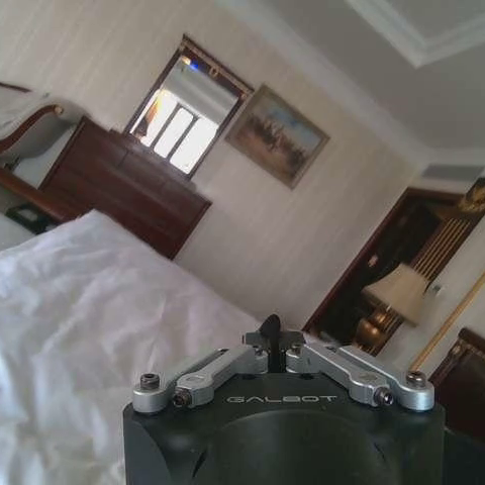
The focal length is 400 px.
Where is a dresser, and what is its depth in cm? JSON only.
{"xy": [103, 172], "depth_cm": 302.6}
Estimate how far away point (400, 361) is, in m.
2.725
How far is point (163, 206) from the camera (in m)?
3.151
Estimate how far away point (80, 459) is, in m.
0.545
